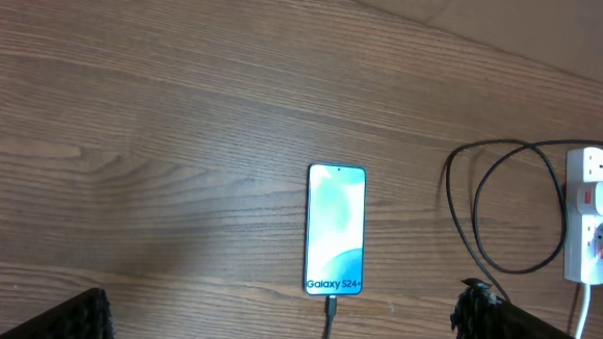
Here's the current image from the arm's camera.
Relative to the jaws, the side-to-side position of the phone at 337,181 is 7.8 cm to the right.
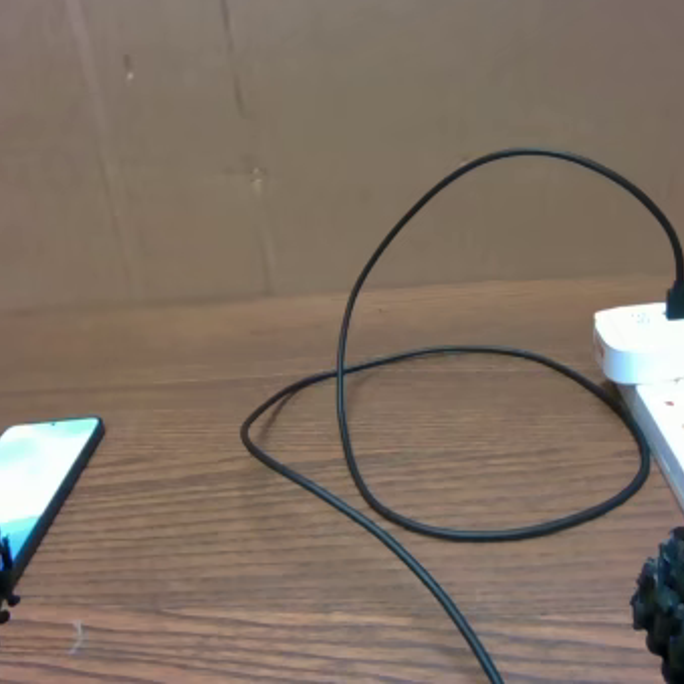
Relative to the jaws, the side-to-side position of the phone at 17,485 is 20.6 cm to the left.
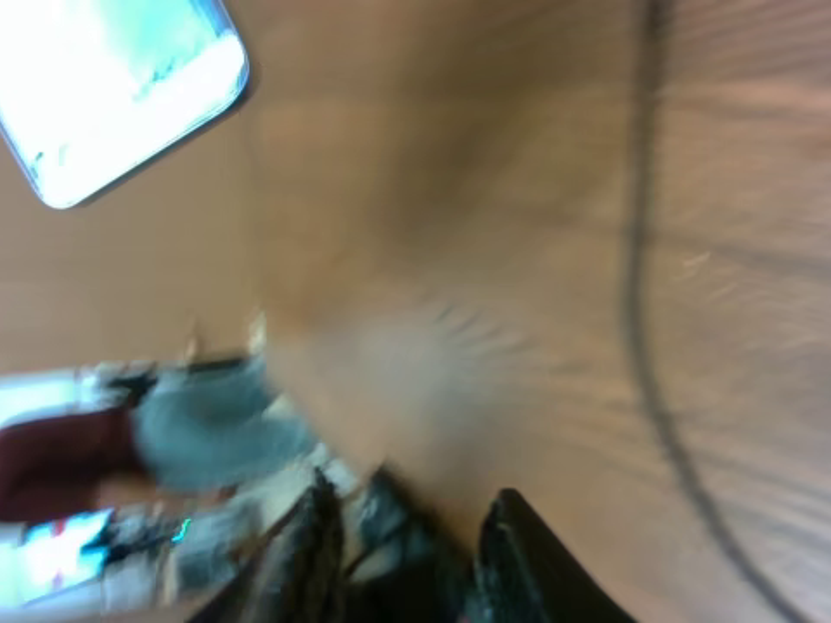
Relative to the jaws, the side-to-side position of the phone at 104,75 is 9.3 cm to the left.
